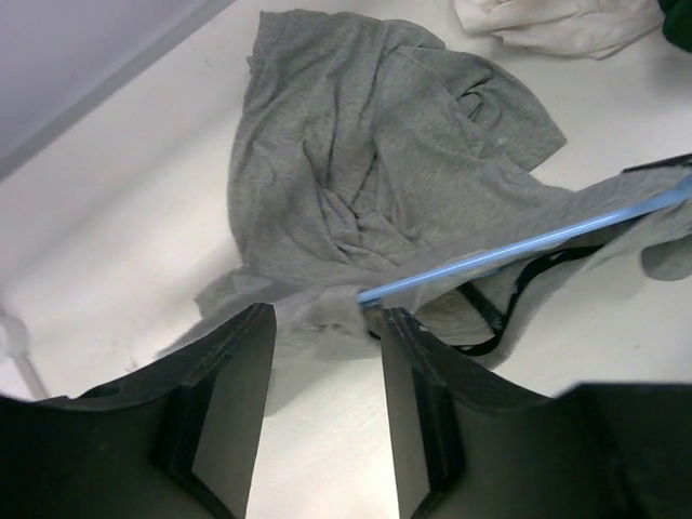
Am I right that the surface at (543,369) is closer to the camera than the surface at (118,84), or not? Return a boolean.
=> True
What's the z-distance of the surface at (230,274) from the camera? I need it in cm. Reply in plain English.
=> I'd say 47.2 centimeters.
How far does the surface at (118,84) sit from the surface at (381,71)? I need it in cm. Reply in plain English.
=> Close to 32.6 centimeters.
